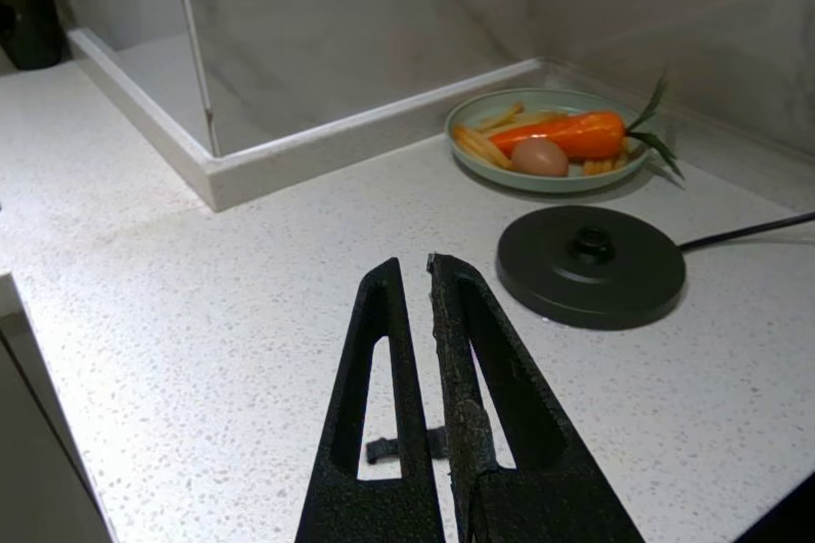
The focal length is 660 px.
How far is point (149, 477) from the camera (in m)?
0.381
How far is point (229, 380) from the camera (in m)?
0.439
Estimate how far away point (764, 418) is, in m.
0.396
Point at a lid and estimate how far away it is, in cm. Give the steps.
Position in the image: (588, 261)
Edge pixels: (497, 254), (684, 280)
Span in the image = √((684 − 497)² + (280 − 254)²) = 189 px
Actual span ≈ 13.7 cm
Depth = focal length × actual span / span in the image = 660 × 13.7 / 189 = 47.8 cm
